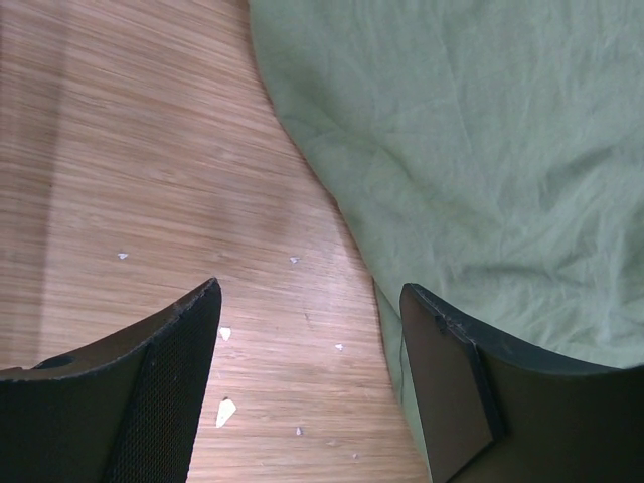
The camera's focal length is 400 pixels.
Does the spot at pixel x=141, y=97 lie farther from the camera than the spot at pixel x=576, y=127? No
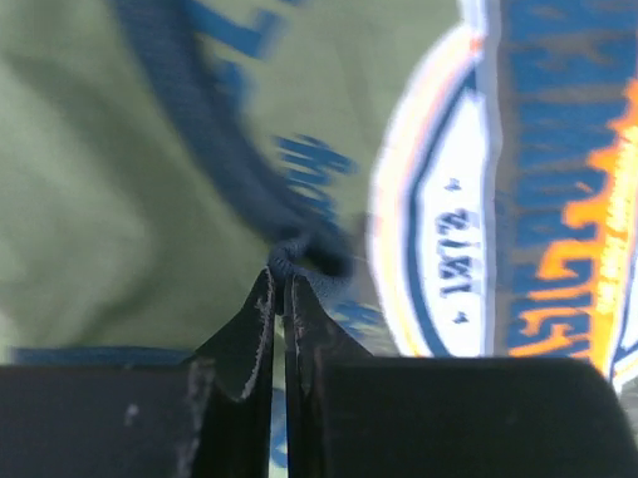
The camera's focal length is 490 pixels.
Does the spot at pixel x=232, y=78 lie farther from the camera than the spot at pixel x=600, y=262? No
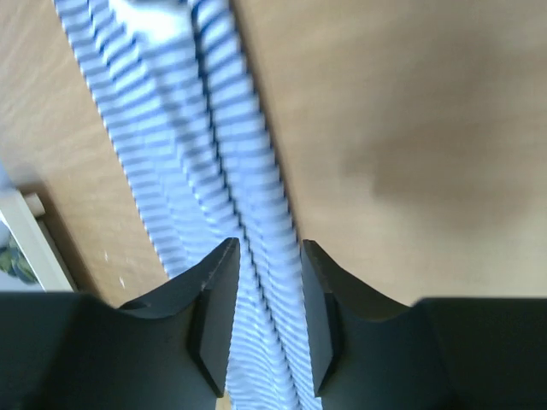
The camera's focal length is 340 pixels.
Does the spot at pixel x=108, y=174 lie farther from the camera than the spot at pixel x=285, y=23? Yes
